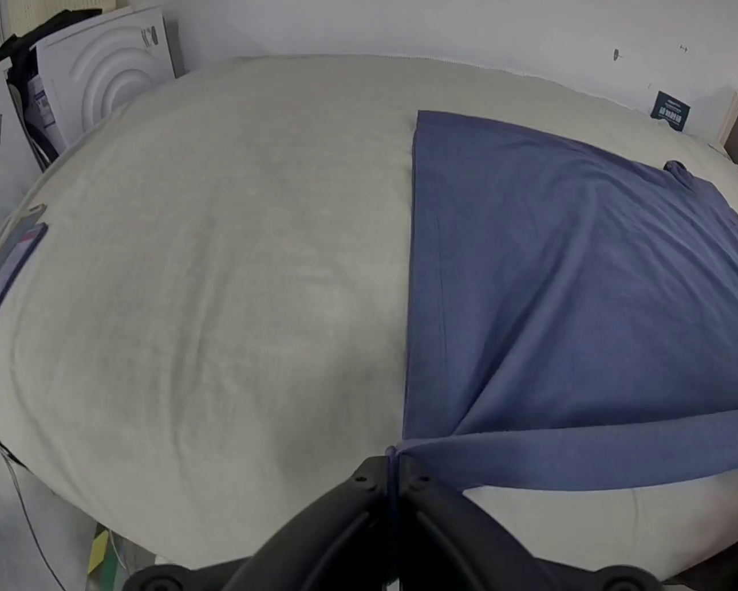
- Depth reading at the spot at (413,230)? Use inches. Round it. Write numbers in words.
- Ten inches.
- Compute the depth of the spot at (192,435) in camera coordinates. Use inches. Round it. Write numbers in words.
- Six inches.
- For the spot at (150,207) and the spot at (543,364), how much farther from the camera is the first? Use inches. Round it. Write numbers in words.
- Five inches.
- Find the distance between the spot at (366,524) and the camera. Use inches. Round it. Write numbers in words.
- Three inches.
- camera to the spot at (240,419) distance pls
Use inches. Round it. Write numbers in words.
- Seven inches.
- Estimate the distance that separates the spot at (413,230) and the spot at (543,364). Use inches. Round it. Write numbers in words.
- Five inches.
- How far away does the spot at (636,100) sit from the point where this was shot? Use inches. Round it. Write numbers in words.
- Thirty-one inches.
